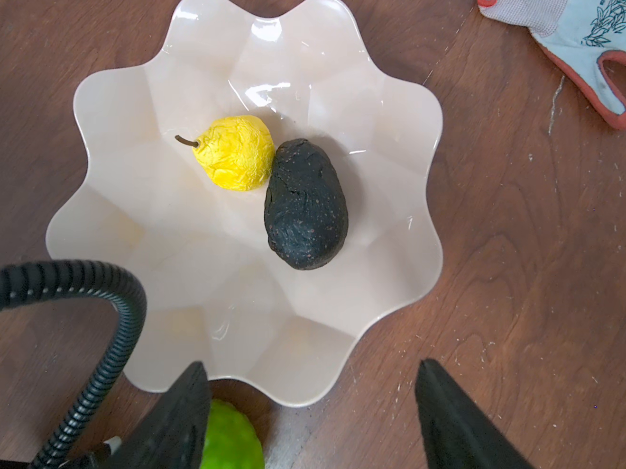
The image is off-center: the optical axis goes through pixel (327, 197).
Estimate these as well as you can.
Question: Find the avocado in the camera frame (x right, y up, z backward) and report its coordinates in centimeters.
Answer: (-0.5, -0.5, -20.1)

